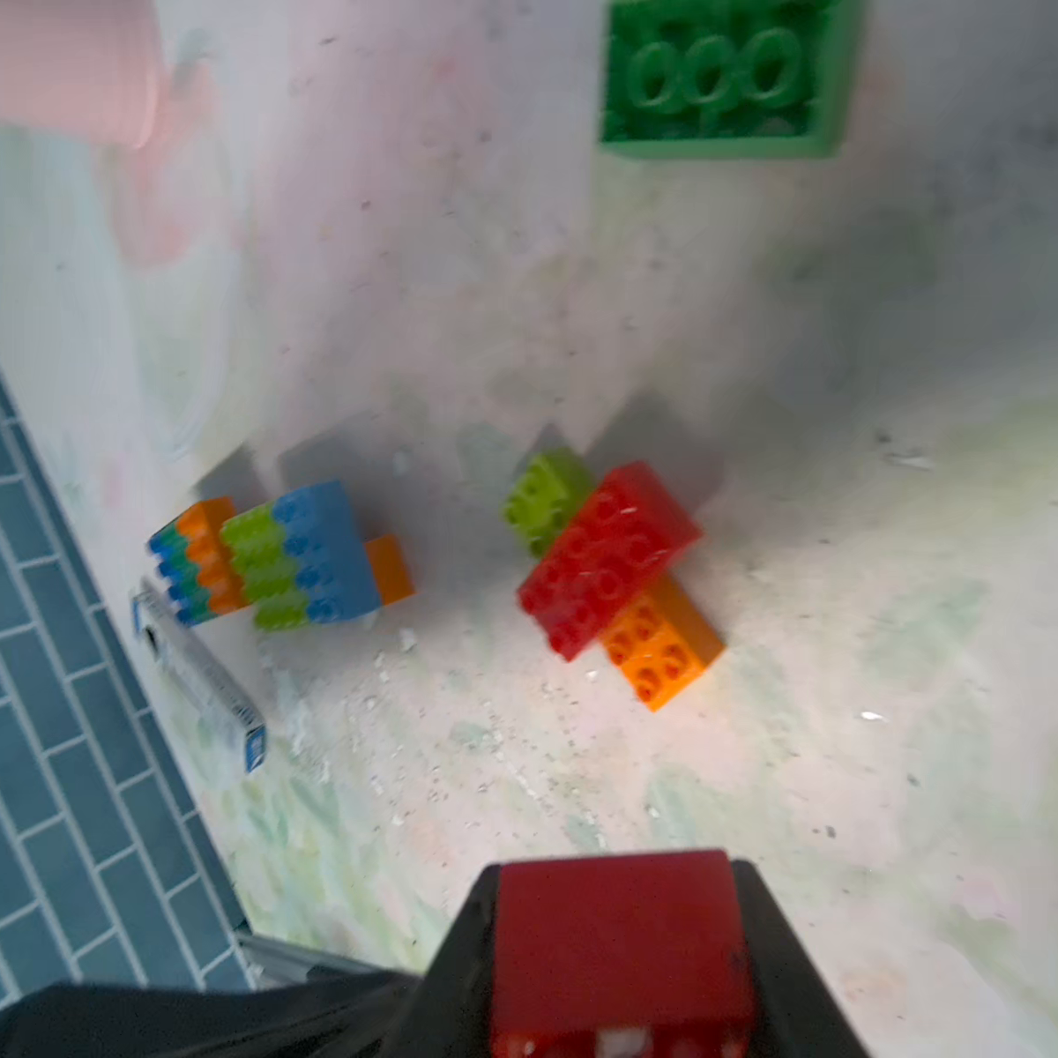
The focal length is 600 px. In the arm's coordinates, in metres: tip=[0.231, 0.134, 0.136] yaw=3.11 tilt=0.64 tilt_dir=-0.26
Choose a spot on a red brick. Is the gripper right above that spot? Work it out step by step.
Red brick: pixel (620, 963)
Where the gripper would land: (841, 606)
Gap right in the picture ~ 0.013 m (measured parallel to the ground, though from here the point appears left of the landing spot)
Gap up in the picture ~ 0.010 m (measured parallel to the ground, though from here the point appears below the landing spot)
Picture right, in the arm's axes = (cos(yaw), sin(yaw)) = (cos(3.11), sin(3.11)) = (-1.000, 0.032)
Picture up, in the arm's axes = (-sin(yaw), cos(yaw)) = (-0.032, -1.000)
Move = gap right * picture right + gap up * picture up = 0.013 * (-1.000, 0.032) + 0.010 * (-0.032, -1.000) = (-0.013, -0.010) m
New position = tip + move = (0.231, 0.134) + (-0.013, -0.010) = (0.218, 0.124) m
Length of the move = sqrt((-0.013)**2 + (-0.010)**2) = 0.016 m
Lined up (within 0.02 m)? 0.016 < 0.02, so yes
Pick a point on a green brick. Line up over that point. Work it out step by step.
Green brick: pixel (726, 72)
Where the gripper would land: (841, 606)
Gap right in the picture ~ -0.035 m
Gap up in the picture ~ 0.135 m
Picture right, in the arm's axes = (cos(yaw), sin(yaw)) = (cos(3.11), sin(3.11)) = (-1.000, 0.032)
Picture up, in the arm's axes = (-sin(yaw), cos(yaw)) = (-0.032, -1.000)
Move = gap right * picture right + gap up * picture up = -0.035 * (-1.000, 0.032) + 0.135 * (-0.032, -1.000) = (0.031, -0.136) m
New position = tip + move = (0.231, 0.134) + (0.031, -0.136) = (0.262, -0.002) m
Length of the move = sqrt(0.031**2 + (-0.136)**2) = 0.139 m
Lined up before the move (within 0.02 m)? 0.139 >= 0.02, so no
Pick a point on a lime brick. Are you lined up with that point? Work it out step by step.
Lime brick: pixel (541, 493)
Where the gripper would land: (841, 606)
Gap right in the picture ~ -0.105 m
Gap up in the picture ~ 0.024 m
Picture right, in the arm's axes = (cos(yaw), sin(yaw)) = (cos(3.11), sin(3.11)) = (-1.000, 0.032)
Picture up, in the arm's axes = (-sin(yaw), cos(yaw)) = (-0.032, -1.000)
Move = gap right * picture right + gap up * picture up = -0.105 * (-1.000, 0.032) + 0.024 * (-0.032, -1.000) = (0.104, -0.027) m
New position = tip + move = (0.231, 0.134) + (0.104, -0.027) = (0.335, 0.107) m
Length of the move = sqrt(0.104**2 + (-0.027)**2) = 0.107 m
Lined up (within 0.02 m)? 0.107 >= 0.02, so no
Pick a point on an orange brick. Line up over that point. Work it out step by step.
Orange brick: pixel (666, 653)
Where the gripper would land: (841, 606)
Gap right in the picture ~ -0.049 m
Gap up in the picture ~ -0.022 m
Picture right, in the arm's axes = (cos(yaw), sin(yaw)) = (cos(3.11), sin(3.11)) = (-1.000, 0.032)
Picture up, in the arm's axes = (-sin(yaw), cos(yaw)) = (-0.032, -1.000)
Move = gap right * picture right + gap up * picture up = -0.049 * (-1.000, 0.032) + (-0.022) * (-0.032, -1.000) = (0.050, 0.020) m
New position = tip + move = (0.231, 0.134) + (0.050, 0.020) = (0.281, 0.154) m
Length of the move = sqrt(0.050**2 + 0.020**2) = 0.054 m
Lined up before the move (within 0.02 m)? 0.054 >= 0.02, so no
